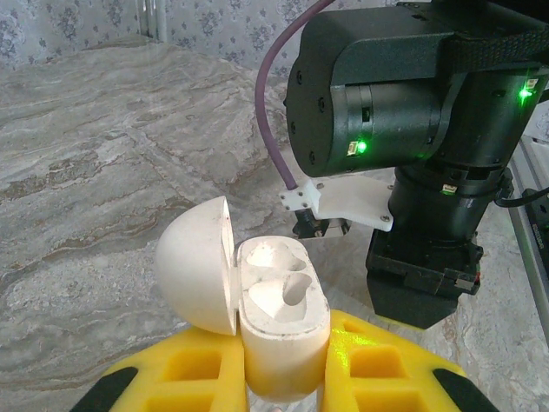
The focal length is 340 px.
I need to know which of the spot at 273,87 and the charging case seen at 282,322 is farther from the camera. Answer: spot at 273,87
Estimate the camera's range to the lid seen at 198,268. Measure in mm. Roughly is fine. Answer: 67
In three-dimensional space, how far apart are the charging case seen at 282,322 and the lid seen at 198,268? Measure in mm. Roughly is fine. Answer: 21
what depth is the spot at 209,90 at
Measure in mm. Roughly is fine. Answer: 541
I want to know how far the spot at 209,90 is from the spot at 188,375. Measure in mm. Roughly is fine. Answer: 526
